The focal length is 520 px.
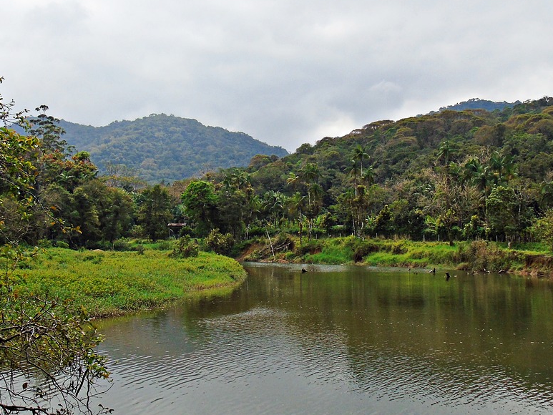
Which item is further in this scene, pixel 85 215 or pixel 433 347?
pixel 85 215

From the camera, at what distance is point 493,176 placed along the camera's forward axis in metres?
62.2

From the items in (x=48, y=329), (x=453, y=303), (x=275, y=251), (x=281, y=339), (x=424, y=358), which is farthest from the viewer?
(x=275, y=251)

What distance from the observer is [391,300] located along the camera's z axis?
3246cm

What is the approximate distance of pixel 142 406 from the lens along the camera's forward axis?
40.9ft

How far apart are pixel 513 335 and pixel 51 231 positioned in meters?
53.9

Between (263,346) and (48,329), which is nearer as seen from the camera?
(48,329)

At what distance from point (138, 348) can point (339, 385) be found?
25.1 ft

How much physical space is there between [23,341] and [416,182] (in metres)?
73.7

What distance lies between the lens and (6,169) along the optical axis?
6277 millimetres

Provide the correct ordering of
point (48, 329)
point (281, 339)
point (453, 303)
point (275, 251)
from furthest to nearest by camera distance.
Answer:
1. point (275, 251)
2. point (453, 303)
3. point (281, 339)
4. point (48, 329)

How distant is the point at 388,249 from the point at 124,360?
52.5m

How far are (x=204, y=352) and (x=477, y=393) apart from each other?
8.96 meters

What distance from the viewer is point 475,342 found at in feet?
65.5

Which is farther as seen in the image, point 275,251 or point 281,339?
point 275,251

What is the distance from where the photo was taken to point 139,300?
26892 mm

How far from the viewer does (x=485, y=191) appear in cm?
6099

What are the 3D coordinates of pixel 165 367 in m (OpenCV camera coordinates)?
(-3.47, 5.01, 15.81)

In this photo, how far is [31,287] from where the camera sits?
22188 millimetres

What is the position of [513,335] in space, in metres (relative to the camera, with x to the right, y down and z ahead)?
(9.67, 5.25, 21.14)

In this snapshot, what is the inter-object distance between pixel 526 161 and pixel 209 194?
148ft

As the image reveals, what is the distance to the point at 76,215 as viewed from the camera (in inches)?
2347

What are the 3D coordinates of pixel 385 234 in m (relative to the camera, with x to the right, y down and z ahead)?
(15.35, 3.89, 73.25)
